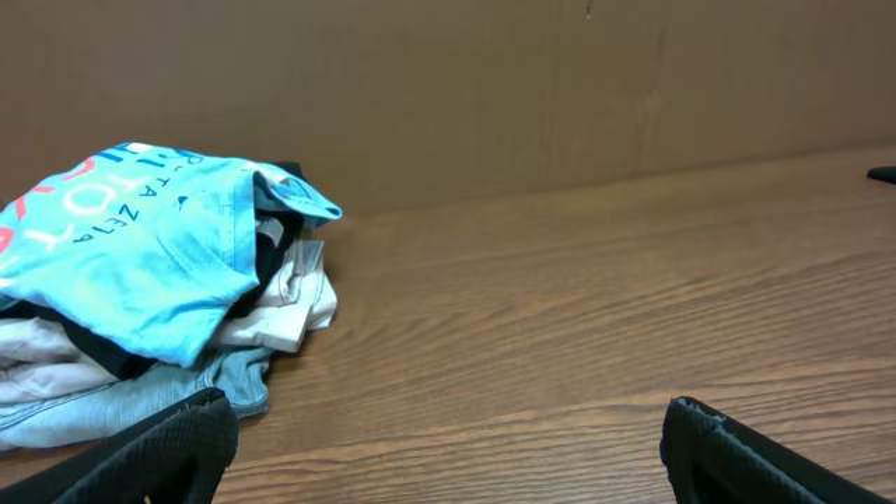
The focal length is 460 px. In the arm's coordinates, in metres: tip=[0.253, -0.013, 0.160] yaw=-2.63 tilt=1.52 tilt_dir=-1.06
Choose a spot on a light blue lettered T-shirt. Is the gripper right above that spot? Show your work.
Light blue lettered T-shirt: at (133, 240)
Spot straight below the gripper: below the image
Gap right in the image: about -0.234 m
Gap up in the image: about 0.225 m
Image right, in the arm's axes = (cos(yaw), sin(yaw)) = (cos(-2.63), sin(-2.63)) = (-0.872, -0.490)
Image up, in the arm's axes = (-sin(yaw), cos(yaw)) = (0.490, -0.872)
Move = gap right * image right + gap up * image up = -0.234 * (-0.872, -0.490) + 0.225 * (0.490, -0.872) = (0.314, -0.082) m
Goal = tip + move = (0.253, -0.013) + (0.314, -0.082) = (0.567, -0.095) m
Distance to move = sqrt(0.314^2 + (-0.082)^2) = 0.325 m
Lined up (within 0.02 m)? 0.325 >= 0.02, so no
